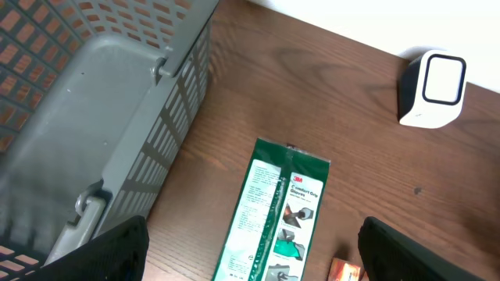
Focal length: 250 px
### Must the end effector translate rightward to align with the green packet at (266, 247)? Write 1 for yes and 0 for no.
1

### how much further does the gripper need to advance to be level with the green packet
(in centimetres) Number only.
21.7

### Does the hand have to go higher or lower in its camera image to point at the green packet?
down

